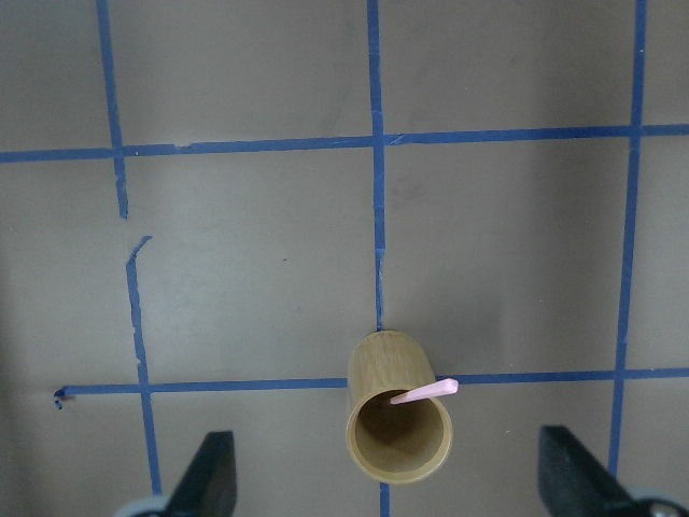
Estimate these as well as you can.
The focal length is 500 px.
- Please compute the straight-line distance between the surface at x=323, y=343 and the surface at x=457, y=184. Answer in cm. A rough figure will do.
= 20
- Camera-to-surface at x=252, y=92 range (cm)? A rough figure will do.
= 46
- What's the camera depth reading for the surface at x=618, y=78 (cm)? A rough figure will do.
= 45
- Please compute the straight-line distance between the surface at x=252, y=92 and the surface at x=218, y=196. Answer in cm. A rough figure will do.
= 10
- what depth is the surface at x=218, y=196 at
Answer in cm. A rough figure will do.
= 47
